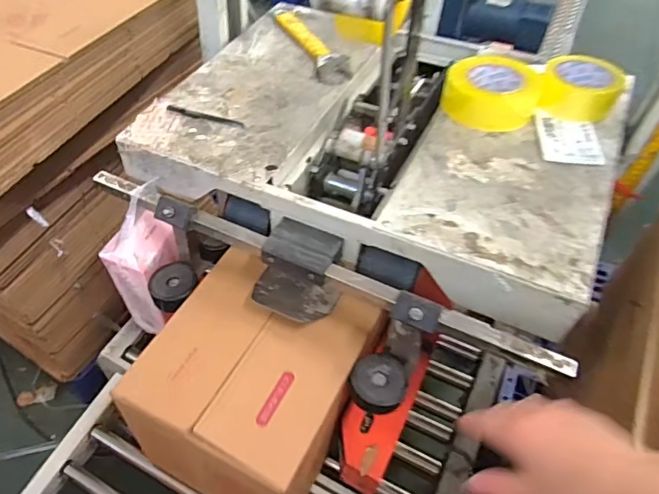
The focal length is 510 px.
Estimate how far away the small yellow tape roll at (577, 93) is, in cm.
78.0
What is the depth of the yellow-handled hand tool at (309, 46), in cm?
94.5
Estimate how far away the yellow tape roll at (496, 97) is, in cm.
78.1
